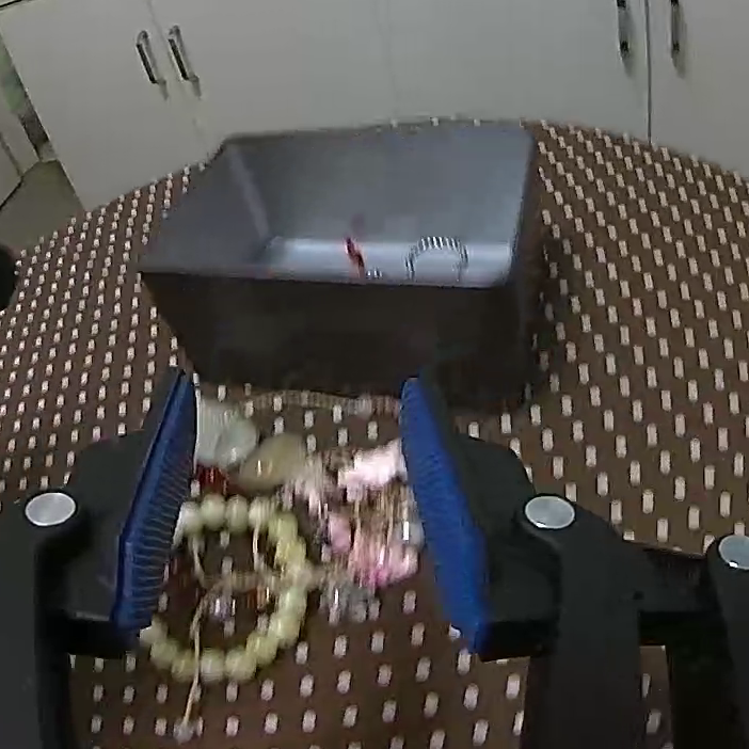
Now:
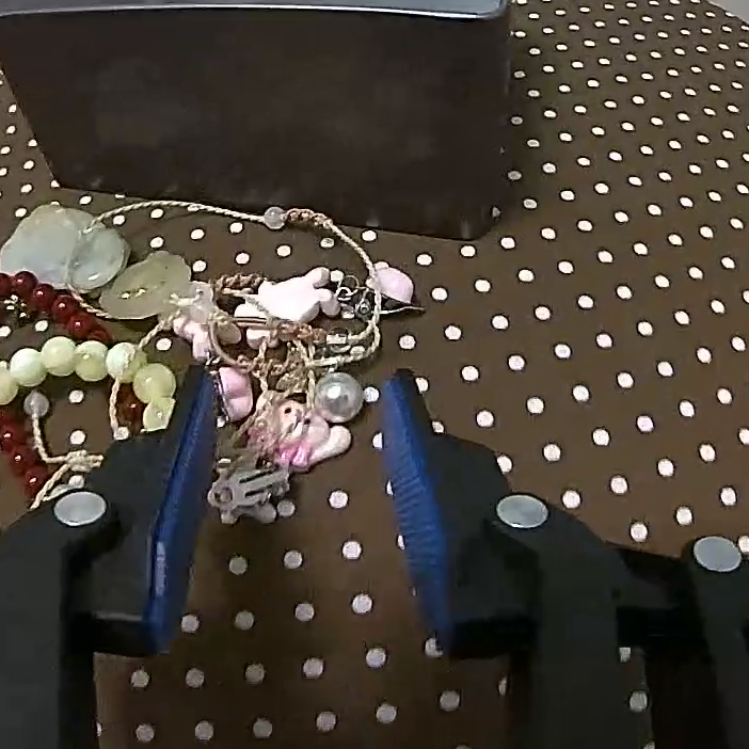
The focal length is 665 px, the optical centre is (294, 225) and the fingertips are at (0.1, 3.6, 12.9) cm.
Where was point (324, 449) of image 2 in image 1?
[400, 571]
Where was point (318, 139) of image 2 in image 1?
[394, 342]
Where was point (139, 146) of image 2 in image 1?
[261, 353]
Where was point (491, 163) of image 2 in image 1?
[523, 356]
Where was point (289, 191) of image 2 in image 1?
[375, 383]
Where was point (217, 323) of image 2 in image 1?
[326, 487]
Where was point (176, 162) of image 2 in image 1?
[290, 364]
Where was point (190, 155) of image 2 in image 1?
[302, 363]
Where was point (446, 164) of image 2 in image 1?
[486, 366]
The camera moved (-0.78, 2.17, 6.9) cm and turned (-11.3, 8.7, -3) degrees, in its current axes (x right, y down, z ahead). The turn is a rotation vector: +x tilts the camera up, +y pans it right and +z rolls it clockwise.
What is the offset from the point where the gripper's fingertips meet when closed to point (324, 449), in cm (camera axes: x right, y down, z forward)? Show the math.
Match in image 1: (400, 571)
Lens distortion: too large to triangulate
Depth ≈ 13.7 cm
Right of the camera ≈ 0.7 cm
Down from the camera ≈ 4.8 cm
Offset = (right, down, depth) − fingertips = (0.7, 4.8, 13.7) − (0.1, 3.6, 12.9) = (0.6, 1.2, 0.8) cm
Between the fingers? maybe
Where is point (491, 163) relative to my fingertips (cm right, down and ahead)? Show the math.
Match in image 1: (523, 356)
Lens distortion: too large to triangulate
Depth ≈ 15.8 cm
Right of the camera ≈ 4.9 cm
Down from the camera ≈ -1.5 cm
Offset = (right, down, depth) − fingertips = (4.9, -1.5, 15.8) − (0.1, 3.6, 12.9) = (4.8, -5.1, 2.9) cm
Between the fingers? no
